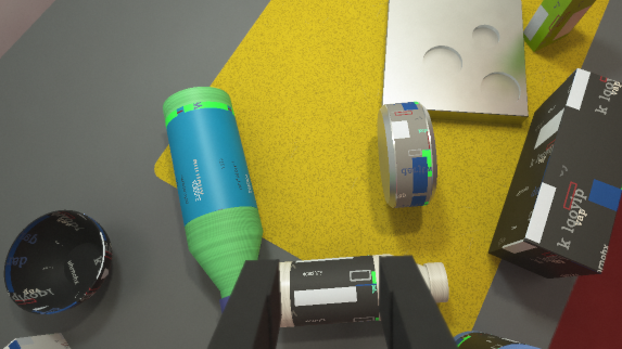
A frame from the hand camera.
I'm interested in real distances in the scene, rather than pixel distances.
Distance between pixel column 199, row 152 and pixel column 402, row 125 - 16.1 cm
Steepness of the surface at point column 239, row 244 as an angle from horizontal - 41 deg
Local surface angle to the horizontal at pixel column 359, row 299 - 20 deg
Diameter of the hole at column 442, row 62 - 3.7 cm
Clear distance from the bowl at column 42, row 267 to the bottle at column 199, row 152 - 6.3 cm
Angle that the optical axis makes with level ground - 73 deg
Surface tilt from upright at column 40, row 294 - 31 deg
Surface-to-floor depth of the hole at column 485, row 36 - 0.5 cm
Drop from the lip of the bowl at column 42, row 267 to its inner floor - 3.8 cm
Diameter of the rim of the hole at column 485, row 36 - 2.6 cm
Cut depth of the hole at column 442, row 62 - 0.4 cm
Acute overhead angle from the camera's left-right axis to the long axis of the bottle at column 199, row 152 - 74 deg
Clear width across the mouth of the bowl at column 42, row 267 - 7.8 cm
